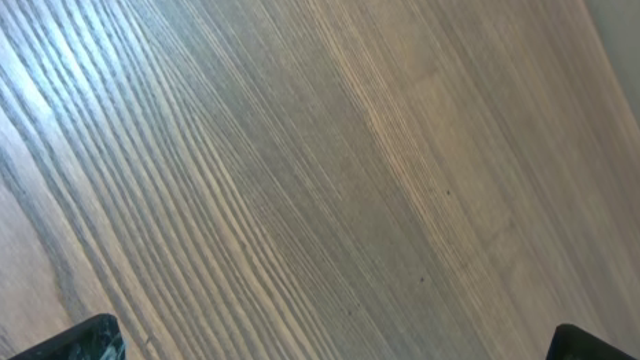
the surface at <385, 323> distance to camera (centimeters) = 34
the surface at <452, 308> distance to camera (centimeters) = 38
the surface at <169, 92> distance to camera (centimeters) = 30
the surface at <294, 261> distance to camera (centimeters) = 32
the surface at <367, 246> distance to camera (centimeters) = 35
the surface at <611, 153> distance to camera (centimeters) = 51
